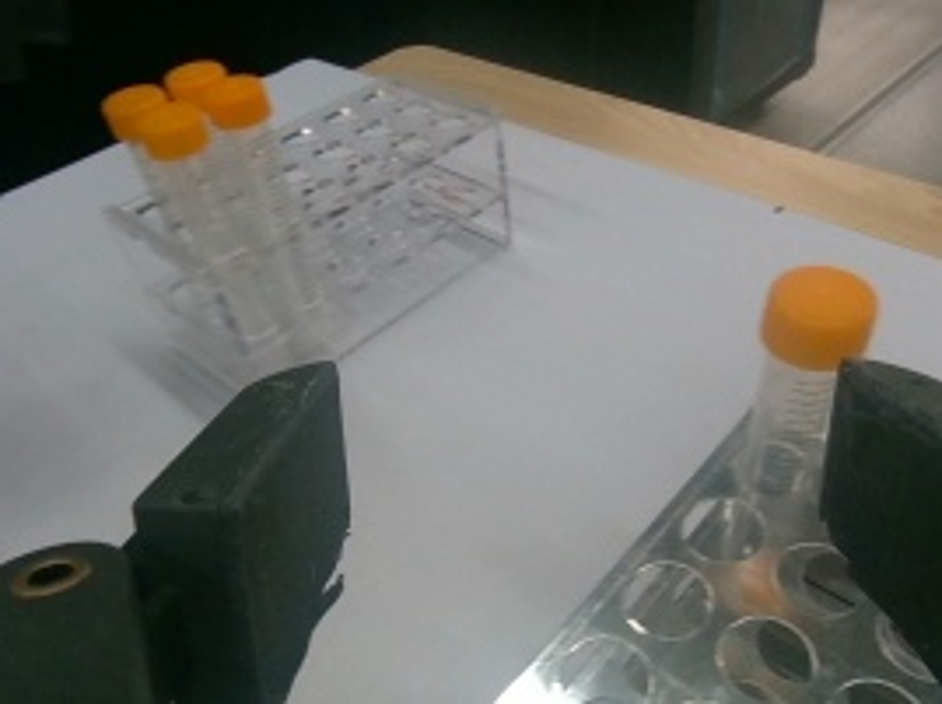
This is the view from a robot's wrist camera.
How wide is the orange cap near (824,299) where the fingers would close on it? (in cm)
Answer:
2.0 cm
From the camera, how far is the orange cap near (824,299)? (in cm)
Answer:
14.7 cm
